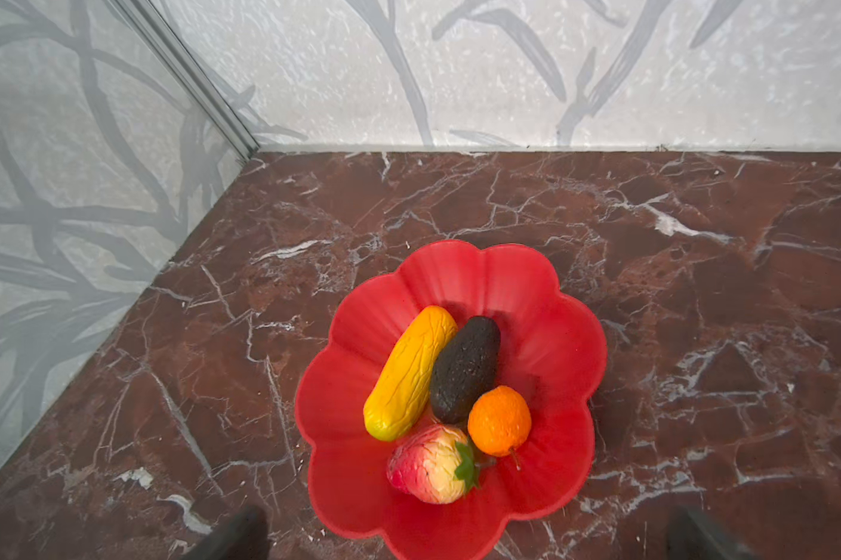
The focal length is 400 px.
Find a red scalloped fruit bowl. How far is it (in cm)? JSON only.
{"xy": [499, 283], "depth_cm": 37.7}
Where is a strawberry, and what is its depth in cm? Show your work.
Pixel: (431, 470)
Opposite edges: (402, 491), (469, 442)
Apparent size = sqrt((469 - 402)^2 + (491 - 442)^2) = 83 px
Actual size ≈ 6.0 cm
Depth = focal length * actual size / apparent size = 400 * 6.0 / 83 = 28.9 cm
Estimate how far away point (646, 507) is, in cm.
27.8
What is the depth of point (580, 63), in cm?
44.2
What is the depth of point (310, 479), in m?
0.302
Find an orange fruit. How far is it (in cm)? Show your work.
Pixel: (499, 425)
Opposite edges: (473, 442), (525, 401)
Apparent size = sqrt((525 - 473)^2 + (442 - 401)^2) = 66 px
Actual size ≈ 4.7 cm
Depth = focal length * actual size / apparent size = 400 * 4.7 / 66 = 28.5 cm
